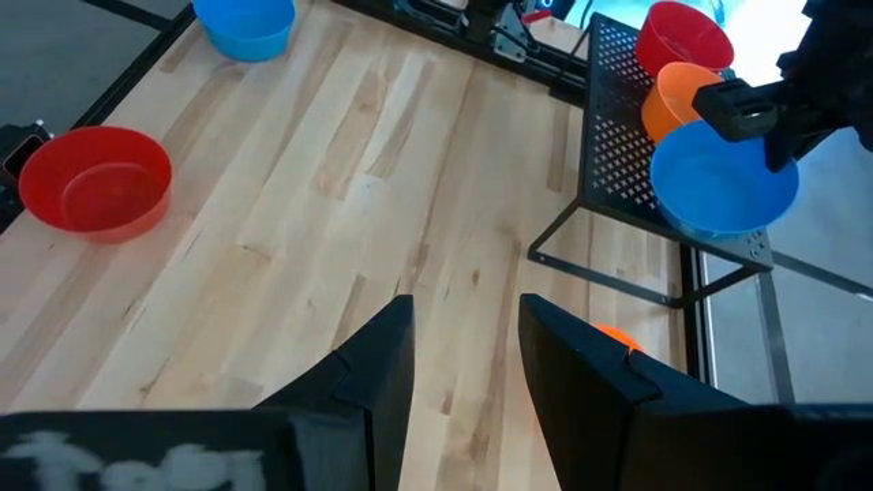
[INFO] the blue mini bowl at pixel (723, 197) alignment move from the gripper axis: 27.4 cm to the right and 5.5 cm down
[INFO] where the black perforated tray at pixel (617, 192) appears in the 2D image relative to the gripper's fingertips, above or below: above
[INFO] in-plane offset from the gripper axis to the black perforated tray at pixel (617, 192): 17.1 cm to the right and 5.3 cm down
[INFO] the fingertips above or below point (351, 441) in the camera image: above
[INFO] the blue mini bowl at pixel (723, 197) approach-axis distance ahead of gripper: 32.7 cm
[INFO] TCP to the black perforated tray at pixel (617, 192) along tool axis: 33.5 cm
